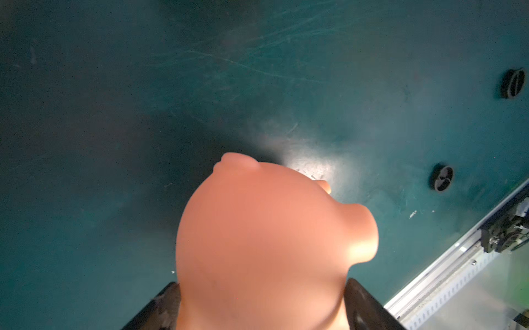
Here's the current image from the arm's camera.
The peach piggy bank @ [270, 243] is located 1.0 inches from the end effector's fingertips.
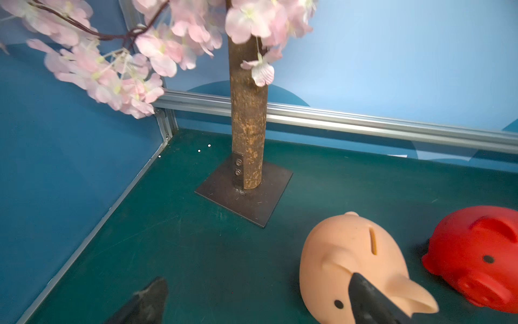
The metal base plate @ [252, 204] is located 8.3 inches from the end effector's fingertips.
